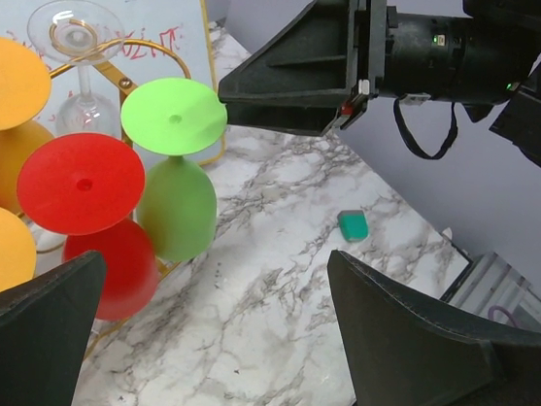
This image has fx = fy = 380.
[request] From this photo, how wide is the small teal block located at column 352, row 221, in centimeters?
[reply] 4.7 centimeters, roughly.
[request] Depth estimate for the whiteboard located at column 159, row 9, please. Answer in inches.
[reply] 20.5 inches or so.
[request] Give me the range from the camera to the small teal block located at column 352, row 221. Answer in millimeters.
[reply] The depth is 654 millimeters.
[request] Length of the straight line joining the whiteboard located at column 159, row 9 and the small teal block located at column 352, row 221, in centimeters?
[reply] My estimate is 44.6 centimeters.
